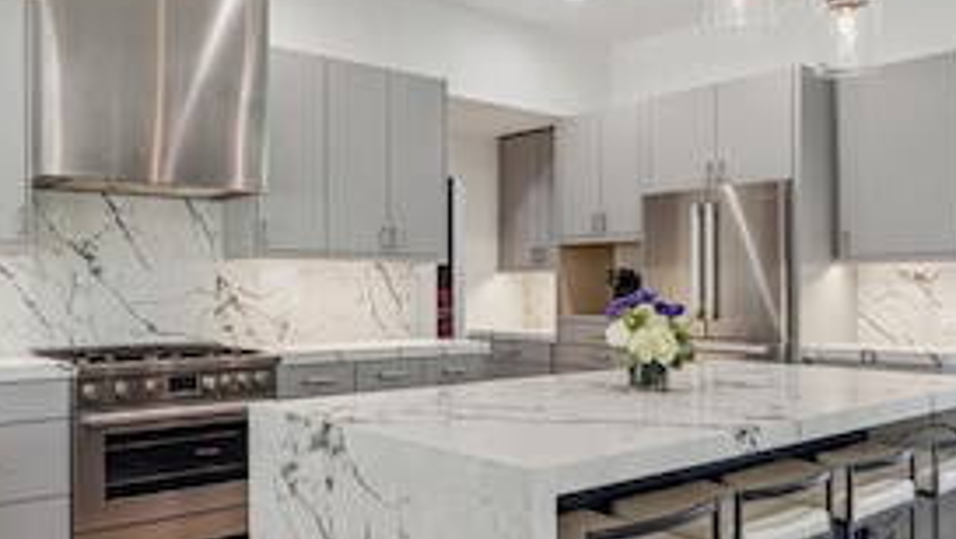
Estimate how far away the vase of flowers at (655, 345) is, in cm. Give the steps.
Opposite edges: (648, 290), (648, 388)
Real size ≈ 27.6 cm
Apparent size = 388 - 290 = 98 px
Focal length ≈ 880 px
Depth = focal length · real size / apparent size = 880 · 27.6 / 98 = 247.8 cm
